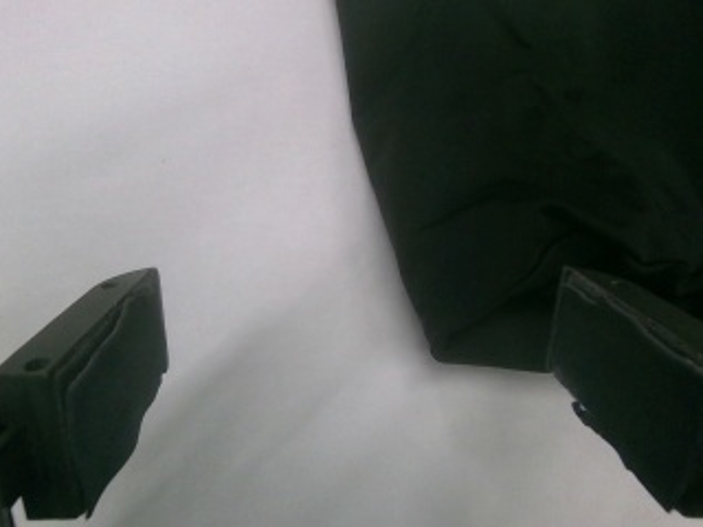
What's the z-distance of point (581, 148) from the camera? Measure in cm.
18.8 cm
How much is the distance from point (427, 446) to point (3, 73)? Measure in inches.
7.4 in
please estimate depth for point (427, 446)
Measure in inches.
5.5 in
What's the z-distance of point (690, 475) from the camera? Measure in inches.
2.7 in
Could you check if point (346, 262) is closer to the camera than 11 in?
yes
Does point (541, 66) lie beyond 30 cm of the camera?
no
